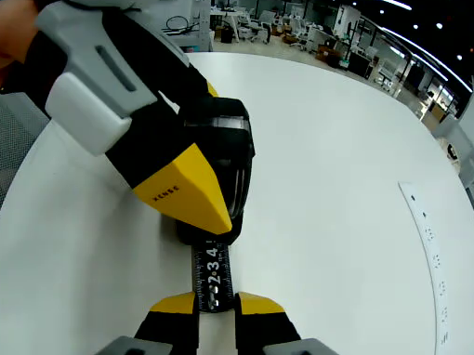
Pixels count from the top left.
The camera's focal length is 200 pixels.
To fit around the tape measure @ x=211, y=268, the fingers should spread 0.023 m.
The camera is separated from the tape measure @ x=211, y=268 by 0.117 m.
